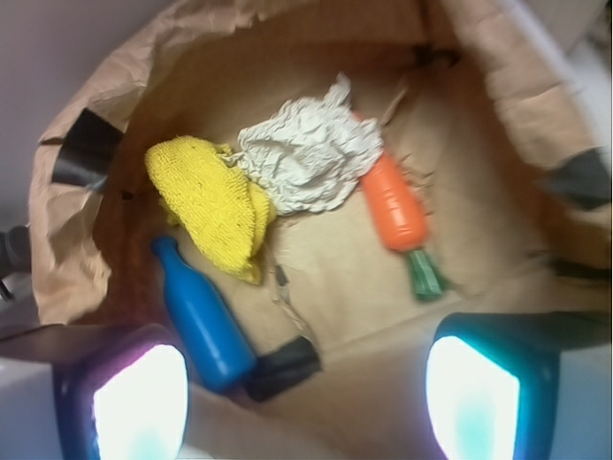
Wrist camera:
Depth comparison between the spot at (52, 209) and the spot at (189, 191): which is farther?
The spot at (189, 191).

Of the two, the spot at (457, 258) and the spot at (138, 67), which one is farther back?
The spot at (457, 258).

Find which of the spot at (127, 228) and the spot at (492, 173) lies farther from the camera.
The spot at (127, 228).

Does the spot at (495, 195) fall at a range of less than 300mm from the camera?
Yep.

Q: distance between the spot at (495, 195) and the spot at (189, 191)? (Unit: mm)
About 184mm.

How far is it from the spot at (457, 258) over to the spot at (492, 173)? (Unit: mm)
About 56mm.

